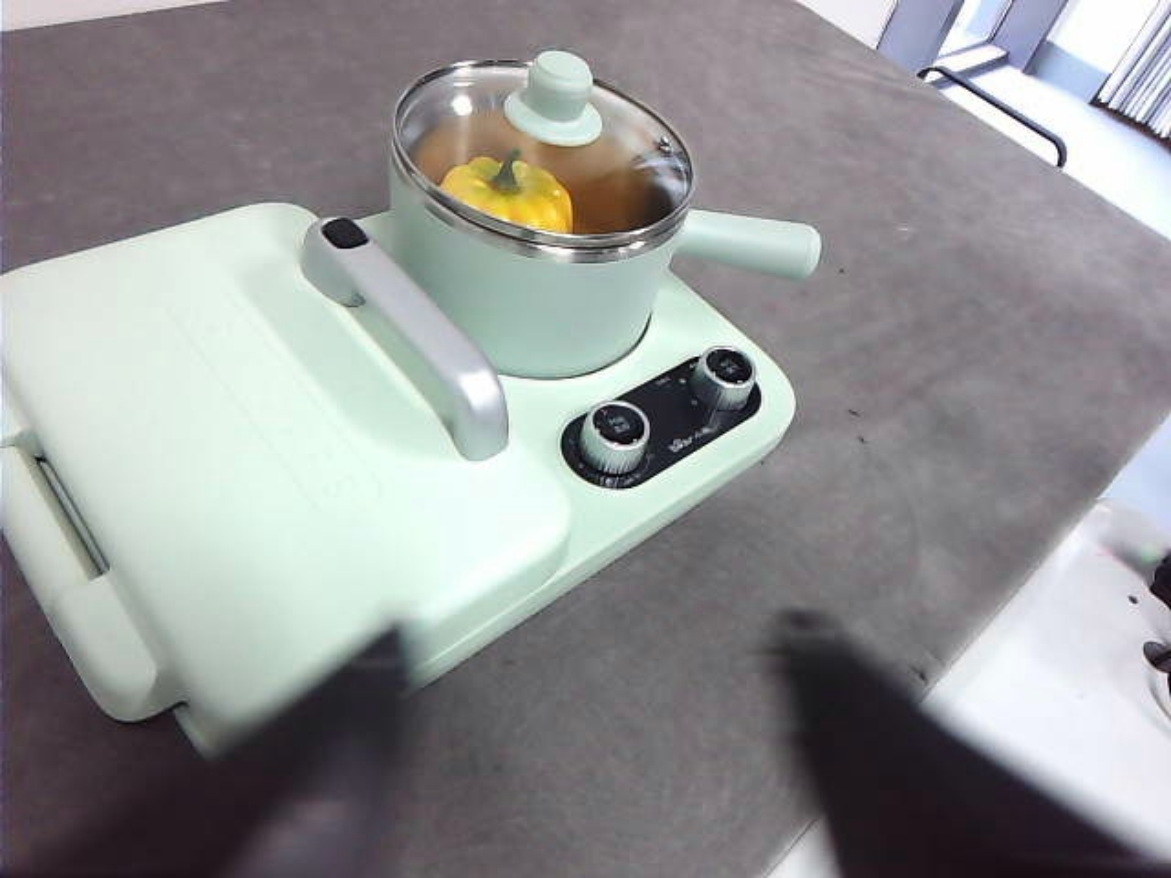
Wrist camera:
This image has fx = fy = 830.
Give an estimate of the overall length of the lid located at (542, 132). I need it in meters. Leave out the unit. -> 0.152
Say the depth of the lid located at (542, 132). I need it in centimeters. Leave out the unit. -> 39.7
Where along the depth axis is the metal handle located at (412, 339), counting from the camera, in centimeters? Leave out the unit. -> 35.0
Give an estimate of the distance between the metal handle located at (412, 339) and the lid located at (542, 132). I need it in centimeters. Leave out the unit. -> 12.6
